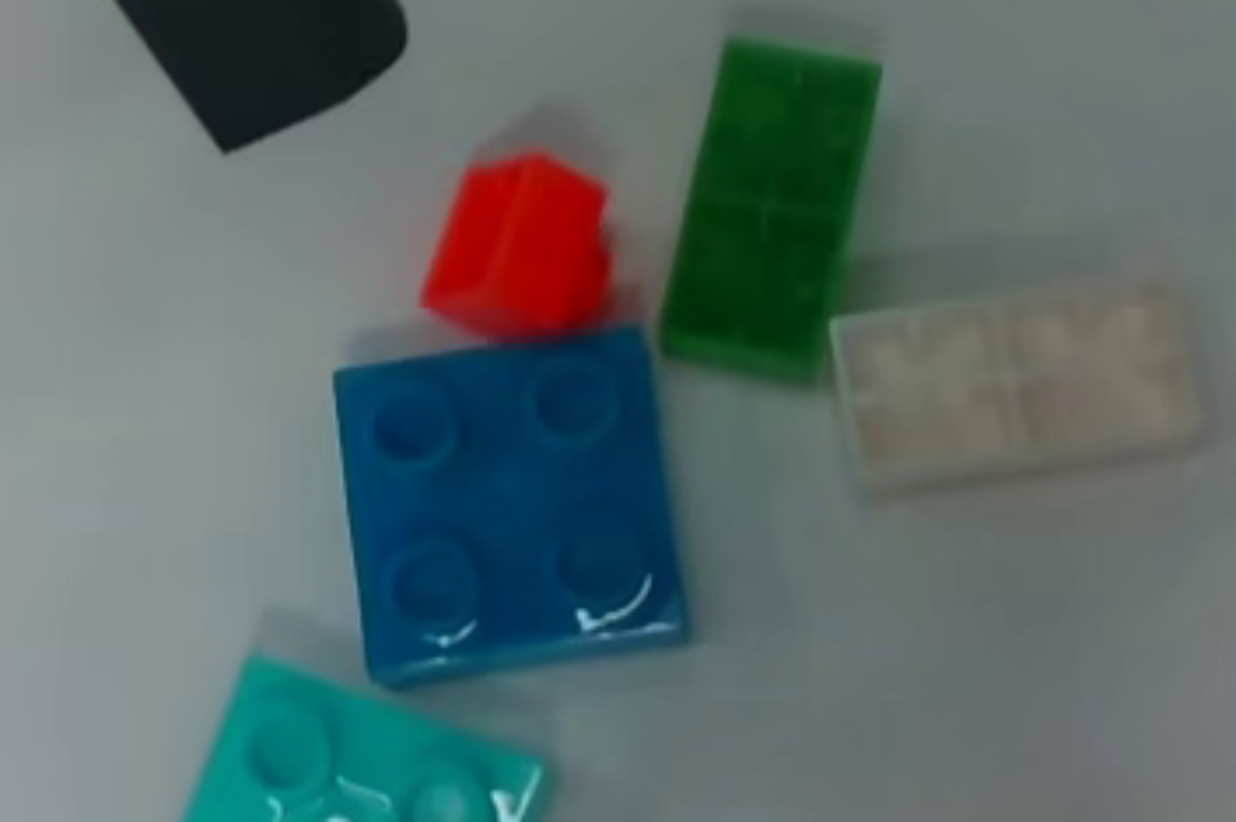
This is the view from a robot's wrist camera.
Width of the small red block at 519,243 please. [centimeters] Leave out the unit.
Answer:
1.8
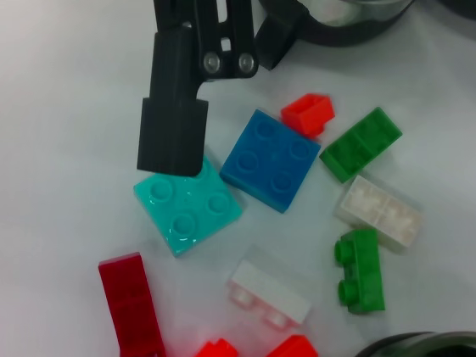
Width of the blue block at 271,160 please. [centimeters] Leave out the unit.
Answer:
3.1
